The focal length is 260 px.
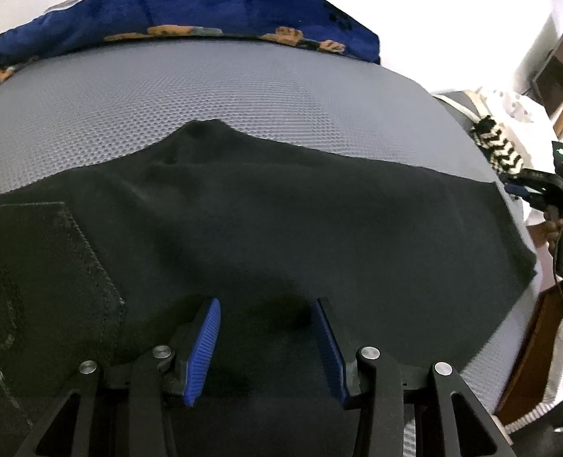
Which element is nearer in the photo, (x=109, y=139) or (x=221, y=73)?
(x=109, y=139)

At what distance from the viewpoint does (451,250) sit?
0.20 m

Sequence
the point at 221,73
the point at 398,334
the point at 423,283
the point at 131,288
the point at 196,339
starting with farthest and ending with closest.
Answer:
the point at 221,73
the point at 423,283
the point at 398,334
the point at 131,288
the point at 196,339

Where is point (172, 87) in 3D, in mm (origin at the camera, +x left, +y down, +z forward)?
(107, -143, 213)

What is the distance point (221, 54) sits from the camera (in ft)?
0.92

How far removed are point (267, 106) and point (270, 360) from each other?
0.729 feet

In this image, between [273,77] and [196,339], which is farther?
[273,77]

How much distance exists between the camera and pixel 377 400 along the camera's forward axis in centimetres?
5.4

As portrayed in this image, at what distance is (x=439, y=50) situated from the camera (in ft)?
1.75

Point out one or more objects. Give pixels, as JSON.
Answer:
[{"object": "grey mesh mattress", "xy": [179, 92]}, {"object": "back pocket", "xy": [34, 270]}]

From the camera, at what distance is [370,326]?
0.14 metres

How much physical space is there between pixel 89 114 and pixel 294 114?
20.0 cm

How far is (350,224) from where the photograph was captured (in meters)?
0.17

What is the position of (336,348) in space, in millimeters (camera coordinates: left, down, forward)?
(-19, 41, 81)

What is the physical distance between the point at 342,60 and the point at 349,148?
0.30 metres

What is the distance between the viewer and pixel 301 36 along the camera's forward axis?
34.6cm

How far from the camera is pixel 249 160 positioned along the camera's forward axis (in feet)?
0.54

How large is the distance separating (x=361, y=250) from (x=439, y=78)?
86.3 centimetres
